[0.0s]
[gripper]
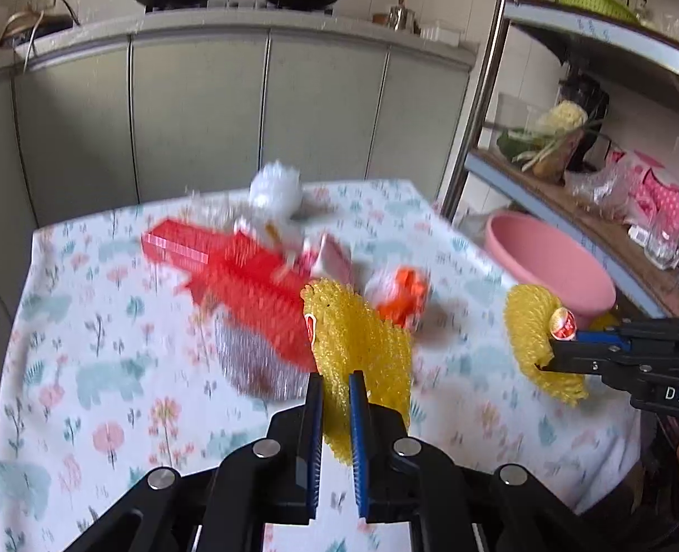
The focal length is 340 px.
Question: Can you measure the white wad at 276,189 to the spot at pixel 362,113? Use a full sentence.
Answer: The white wad at 276,189 and the spot at pixel 362,113 sit about 0.855 meters from each other.

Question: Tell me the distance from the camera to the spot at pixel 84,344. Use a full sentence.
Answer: Seen from the camera, the spot at pixel 84,344 lies at a depth of 0.207 meters.

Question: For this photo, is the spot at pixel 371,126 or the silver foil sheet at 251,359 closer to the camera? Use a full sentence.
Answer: Comparing the spot at pixel 371,126 with the silver foil sheet at 251,359, the nearer to the camera is the silver foil sheet at 251,359.

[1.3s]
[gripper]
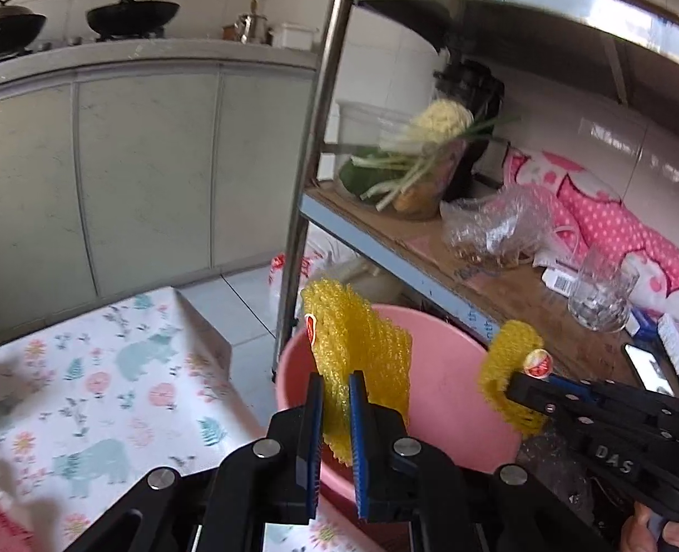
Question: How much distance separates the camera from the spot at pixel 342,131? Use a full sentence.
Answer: Measured from the camera, the spot at pixel 342,131 is 0.497 meters away.

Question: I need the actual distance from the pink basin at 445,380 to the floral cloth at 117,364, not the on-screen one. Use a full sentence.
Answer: Measured point to point, the pink basin at 445,380 and the floral cloth at 117,364 are 0.339 meters apart.

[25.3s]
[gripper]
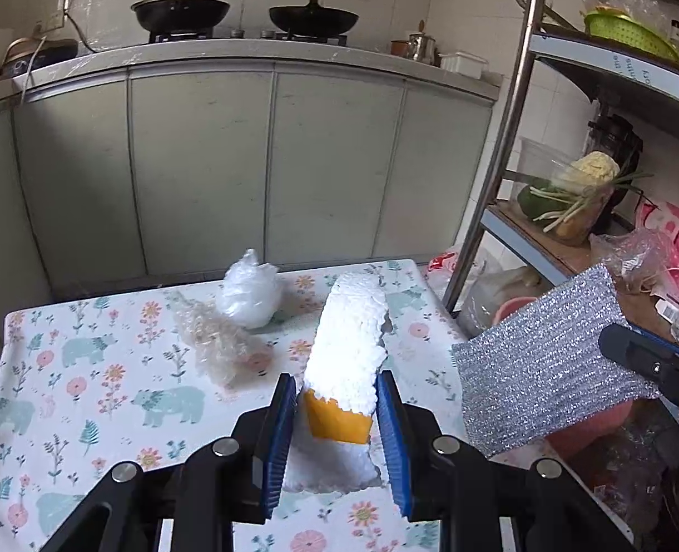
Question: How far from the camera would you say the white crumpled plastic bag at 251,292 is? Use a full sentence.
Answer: The distance from the camera to the white crumpled plastic bag at 251,292 is 0.311 meters.

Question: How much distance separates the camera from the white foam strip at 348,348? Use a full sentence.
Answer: In camera coordinates, the white foam strip at 348,348 has a depth of 0.126 meters.

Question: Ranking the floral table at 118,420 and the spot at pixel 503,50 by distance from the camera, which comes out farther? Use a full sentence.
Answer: When the floral table at 118,420 and the spot at pixel 503,50 are compared by camera distance, the farther is the spot at pixel 503,50.

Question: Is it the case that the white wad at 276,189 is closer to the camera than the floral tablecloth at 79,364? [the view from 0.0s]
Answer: nope

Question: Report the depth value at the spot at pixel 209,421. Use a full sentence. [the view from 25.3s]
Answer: The depth of the spot at pixel 209,421 is 0.240 meters.

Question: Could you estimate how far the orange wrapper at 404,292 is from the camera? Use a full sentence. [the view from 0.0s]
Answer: The range from the camera to the orange wrapper at 404,292 is 0.237 meters.

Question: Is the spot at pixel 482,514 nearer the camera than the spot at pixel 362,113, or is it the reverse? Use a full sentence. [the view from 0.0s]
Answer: From the camera's viewpoint, the closer of the spot at pixel 482,514 and the spot at pixel 362,113 is the spot at pixel 482,514.

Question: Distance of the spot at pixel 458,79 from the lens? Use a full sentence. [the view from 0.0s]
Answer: Measured from the camera, the spot at pixel 458,79 is 1.098 meters away.

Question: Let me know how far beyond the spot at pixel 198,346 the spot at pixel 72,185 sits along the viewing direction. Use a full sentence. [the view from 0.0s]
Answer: Relative to the camera, the spot at pixel 72,185 is deeper than the spot at pixel 198,346 by 0.552 meters.

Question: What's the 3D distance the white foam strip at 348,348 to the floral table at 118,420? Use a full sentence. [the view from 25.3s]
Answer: The distance of the white foam strip at 348,348 from the floral table at 118,420 is about 0.224 meters.

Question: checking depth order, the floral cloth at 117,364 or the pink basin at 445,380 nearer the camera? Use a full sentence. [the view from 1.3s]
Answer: Of the floral cloth at 117,364 and the pink basin at 445,380, nearest the camera position is the floral cloth.

